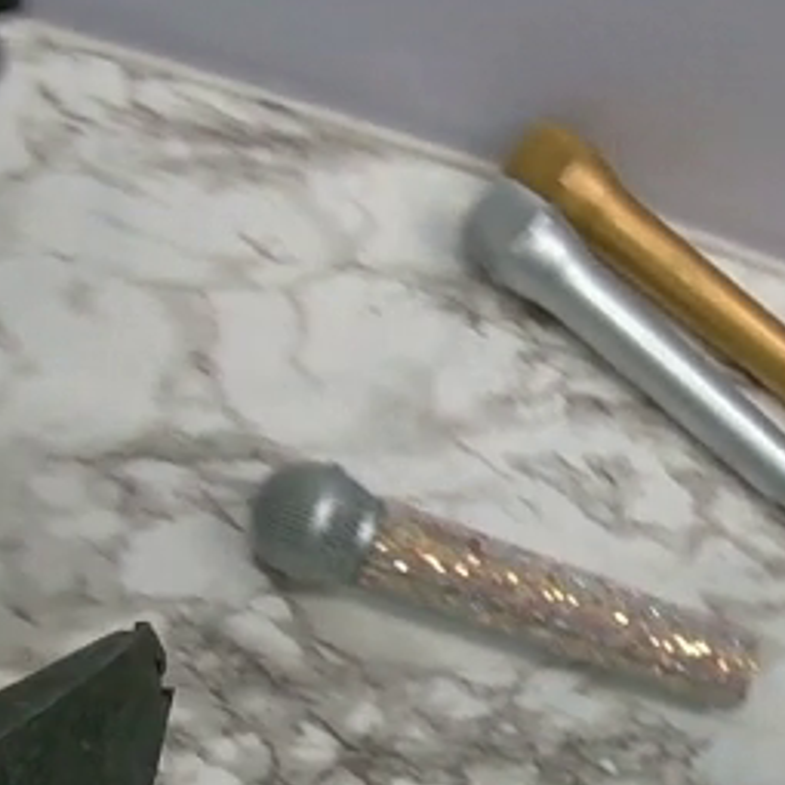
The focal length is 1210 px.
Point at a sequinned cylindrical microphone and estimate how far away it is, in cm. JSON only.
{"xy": [324, 531], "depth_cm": 48.6}
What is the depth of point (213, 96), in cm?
60.3
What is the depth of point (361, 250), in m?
0.601
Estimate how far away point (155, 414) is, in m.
0.525
